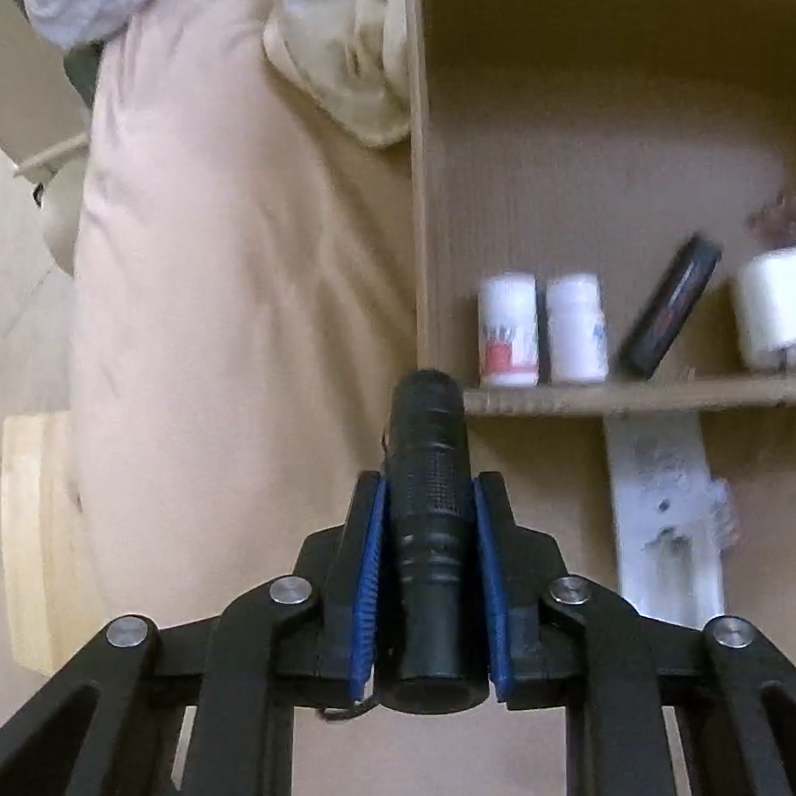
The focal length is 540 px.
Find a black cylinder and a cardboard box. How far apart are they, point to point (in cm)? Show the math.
Black cylinder: at (432, 656), depth ≈ 7.9 cm
Cardboard box: at (651, 42), depth ≈ 23.7 cm
Offset across the image ≈ 24.1 cm
Depth offset = 23.7 - 7.9 = 15.8 cm
Distance = √(offset across the image² + depth offset²) = √(24.1² + 15.8²) = 28.8 cm
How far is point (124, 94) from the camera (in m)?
0.334
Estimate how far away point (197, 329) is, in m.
0.267
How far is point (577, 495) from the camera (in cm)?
23.3
